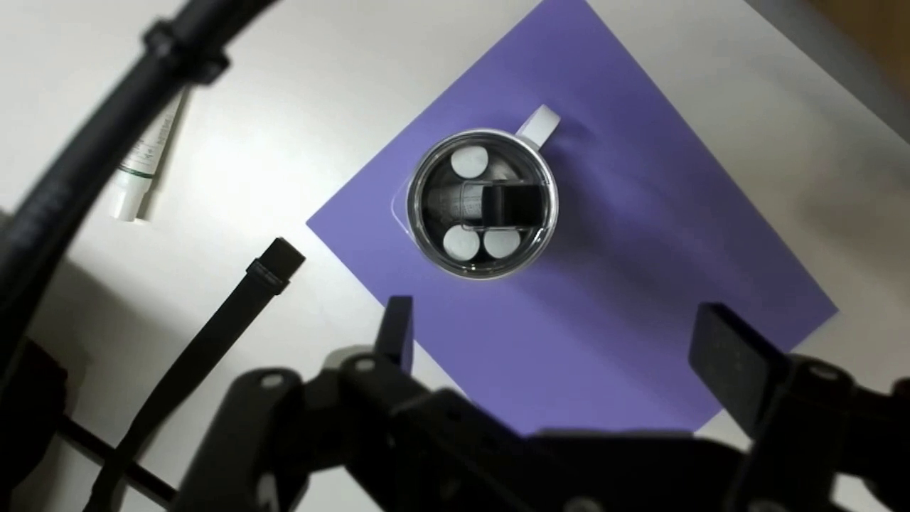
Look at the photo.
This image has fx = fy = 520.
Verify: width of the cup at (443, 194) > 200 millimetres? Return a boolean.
False
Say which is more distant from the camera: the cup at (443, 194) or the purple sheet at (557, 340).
The purple sheet
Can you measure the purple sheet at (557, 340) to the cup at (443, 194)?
172 millimetres
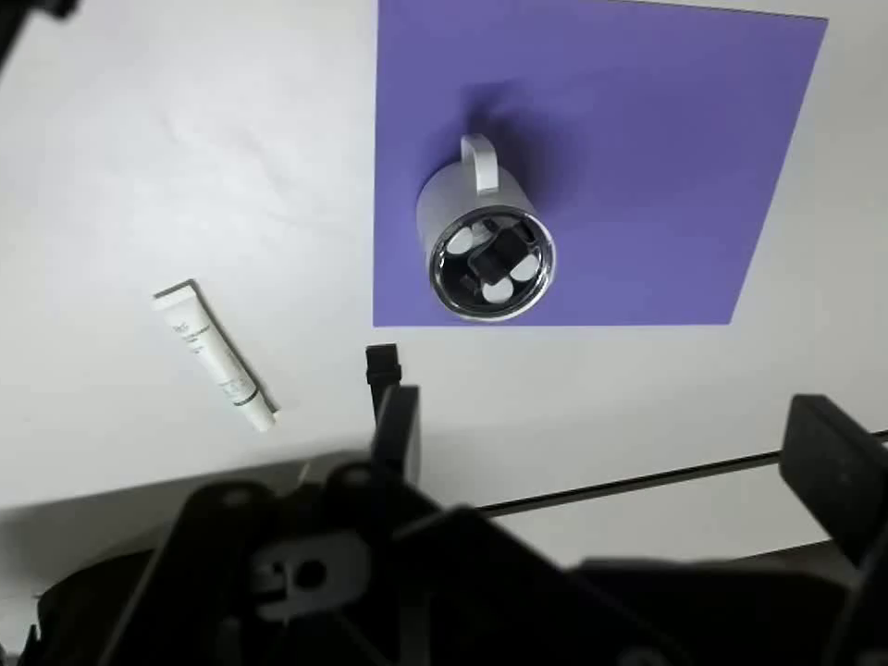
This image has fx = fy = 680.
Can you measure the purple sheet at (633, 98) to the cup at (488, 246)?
171 millimetres
